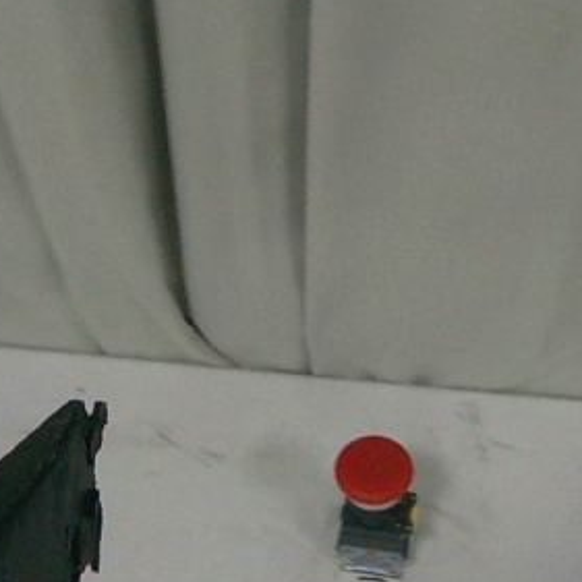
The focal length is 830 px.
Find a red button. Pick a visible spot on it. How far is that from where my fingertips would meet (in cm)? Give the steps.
Where the fingertips would meet: at (399, 404), depth ≈ 10.0 cm
Red button: at (371, 469), depth ≈ 38.8 cm
Forward = object depth − fingertip depth = 38.8 − 10.0 = 28.8 cm
Right of the fingertips ≈ 0.9 cm
Down from the fingertips ≈ 9.5 cm
Distance = √(forward² + right² + down²) = √(28.8² + 0.9² + 9.5²) = 30.3 cm
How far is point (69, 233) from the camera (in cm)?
45.1
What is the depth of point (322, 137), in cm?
38.1
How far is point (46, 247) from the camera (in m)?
0.475
